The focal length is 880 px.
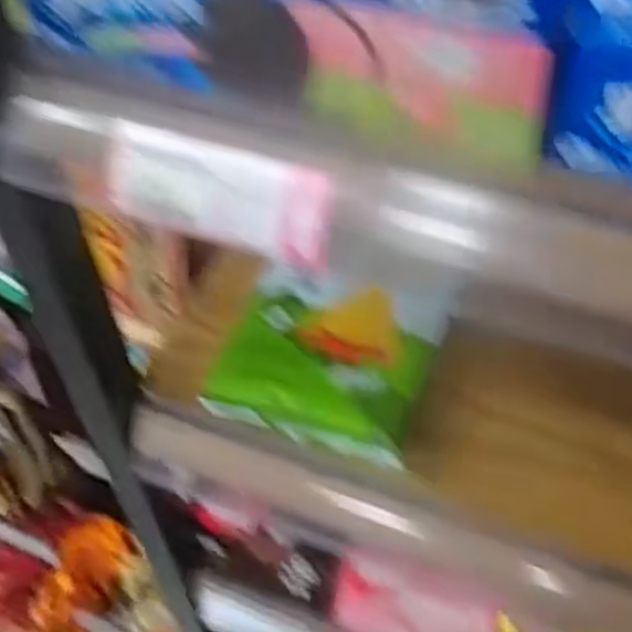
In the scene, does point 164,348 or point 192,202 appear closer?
point 192,202

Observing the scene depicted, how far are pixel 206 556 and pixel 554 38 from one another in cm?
57.6

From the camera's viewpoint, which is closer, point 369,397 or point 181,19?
point 181,19

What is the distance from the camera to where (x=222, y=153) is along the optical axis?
32.7 centimetres

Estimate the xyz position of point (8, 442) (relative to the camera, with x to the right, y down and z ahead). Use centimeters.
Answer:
(-41.3, 16.9, 122.1)

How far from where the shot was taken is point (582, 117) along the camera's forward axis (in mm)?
283

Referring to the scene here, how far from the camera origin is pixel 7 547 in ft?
4.567

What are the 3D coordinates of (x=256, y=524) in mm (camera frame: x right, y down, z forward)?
(-46, 162, 700)

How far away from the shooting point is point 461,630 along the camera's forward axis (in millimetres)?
649

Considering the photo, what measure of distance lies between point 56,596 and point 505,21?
127.8cm

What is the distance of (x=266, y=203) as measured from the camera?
0.327m

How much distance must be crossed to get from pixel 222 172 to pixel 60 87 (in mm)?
91

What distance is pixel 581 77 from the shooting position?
10.83 inches

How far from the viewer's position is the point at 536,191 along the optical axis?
30.0 cm

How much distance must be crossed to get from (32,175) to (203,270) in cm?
27.6

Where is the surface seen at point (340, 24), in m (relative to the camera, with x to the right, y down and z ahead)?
(0.008, -0.097, 0.288)

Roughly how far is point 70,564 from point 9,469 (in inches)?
7.75

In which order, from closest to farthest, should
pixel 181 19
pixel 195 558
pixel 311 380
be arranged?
pixel 181 19
pixel 311 380
pixel 195 558

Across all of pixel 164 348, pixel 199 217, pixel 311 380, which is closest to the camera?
pixel 199 217

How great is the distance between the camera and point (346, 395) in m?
0.485

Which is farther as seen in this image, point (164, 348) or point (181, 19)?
point (164, 348)

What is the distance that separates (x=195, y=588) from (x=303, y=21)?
57.6 cm

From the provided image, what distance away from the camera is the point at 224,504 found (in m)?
0.702
